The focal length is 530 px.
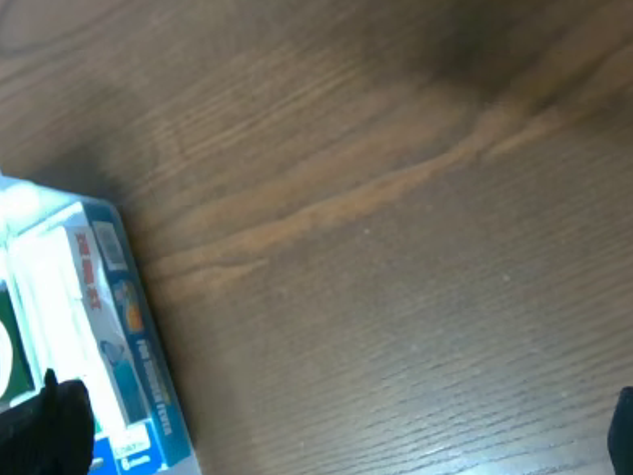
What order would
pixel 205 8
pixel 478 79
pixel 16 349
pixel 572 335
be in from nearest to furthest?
1. pixel 572 335
2. pixel 478 79
3. pixel 16 349
4. pixel 205 8

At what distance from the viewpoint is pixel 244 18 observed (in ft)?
1.087

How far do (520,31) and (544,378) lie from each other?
182 millimetres

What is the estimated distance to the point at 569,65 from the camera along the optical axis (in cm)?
26.0

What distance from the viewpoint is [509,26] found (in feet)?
0.892

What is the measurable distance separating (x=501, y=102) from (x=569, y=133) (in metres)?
0.038

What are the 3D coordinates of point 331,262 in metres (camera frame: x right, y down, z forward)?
(0.009, 0.014, 0.303)

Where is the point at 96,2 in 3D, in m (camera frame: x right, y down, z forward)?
(-0.154, -0.165, 0.376)

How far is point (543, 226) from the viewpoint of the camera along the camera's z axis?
0.262m

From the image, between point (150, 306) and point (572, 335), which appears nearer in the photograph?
point (572, 335)

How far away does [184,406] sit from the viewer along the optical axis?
13.20 inches

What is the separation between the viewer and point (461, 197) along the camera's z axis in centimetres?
27.8

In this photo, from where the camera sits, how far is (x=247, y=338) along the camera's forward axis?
0.321 m

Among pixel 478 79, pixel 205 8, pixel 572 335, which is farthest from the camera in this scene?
pixel 205 8

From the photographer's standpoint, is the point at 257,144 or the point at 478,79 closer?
the point at 478,79

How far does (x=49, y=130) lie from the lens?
15.19 inches

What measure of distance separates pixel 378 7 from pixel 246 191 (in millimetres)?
133

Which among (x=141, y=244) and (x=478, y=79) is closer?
(x=478, y=79)

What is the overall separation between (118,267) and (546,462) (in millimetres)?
268

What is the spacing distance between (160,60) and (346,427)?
0.857ft

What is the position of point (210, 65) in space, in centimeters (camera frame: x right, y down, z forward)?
(-6.7, -11.0, 33.9)

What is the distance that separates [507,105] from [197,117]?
190mm

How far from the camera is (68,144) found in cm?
37.9
